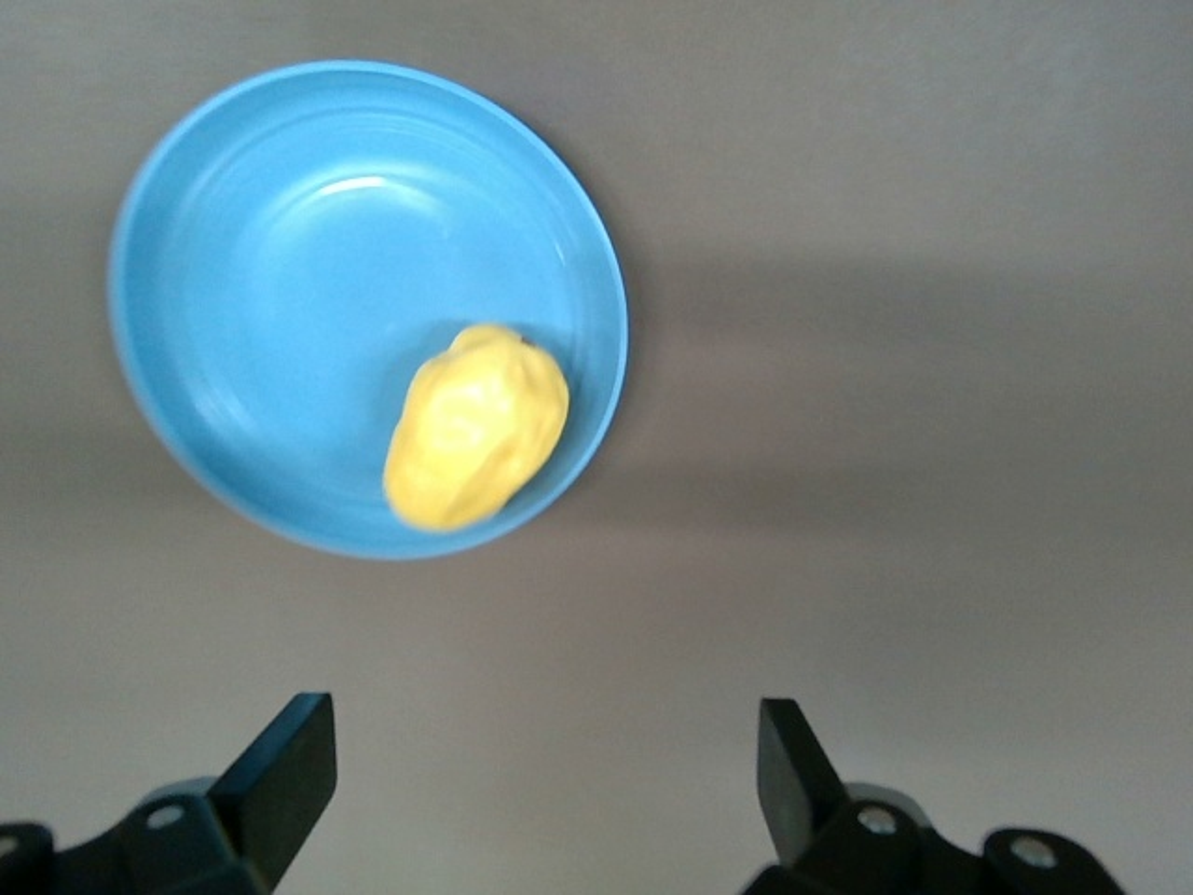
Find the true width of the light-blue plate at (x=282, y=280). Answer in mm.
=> Somewhere near 200 mm.
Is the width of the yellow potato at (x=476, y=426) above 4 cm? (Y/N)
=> Y.
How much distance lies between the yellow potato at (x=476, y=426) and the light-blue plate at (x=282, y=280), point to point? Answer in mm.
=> My estimate is 105 mm.
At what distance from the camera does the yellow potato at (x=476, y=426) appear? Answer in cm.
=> 27.4 cm.
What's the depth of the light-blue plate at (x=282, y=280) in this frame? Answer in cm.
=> 29.4 cm, roughly.
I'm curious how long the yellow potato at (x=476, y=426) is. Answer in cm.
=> Around 8.7 cm, longest side.
